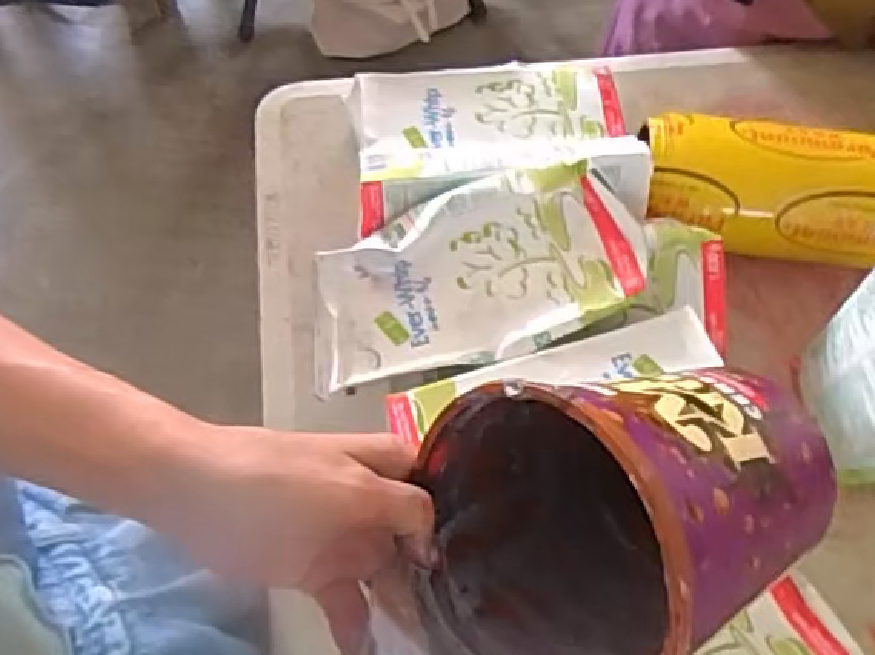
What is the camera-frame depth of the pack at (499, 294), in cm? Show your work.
Edge pixels: (316, 319), (643, 227)
Physical span across the line of sight ≈ 21.6 cm
Span in pixels = √((643 − 316)² + (319 − 227)²) = 340 px
Focal length ≈ 880 px
Distance from the camera = focal length × physical span ÷ span in pixels = 880 × 21.6 ÷ 340 = 55.9 cm
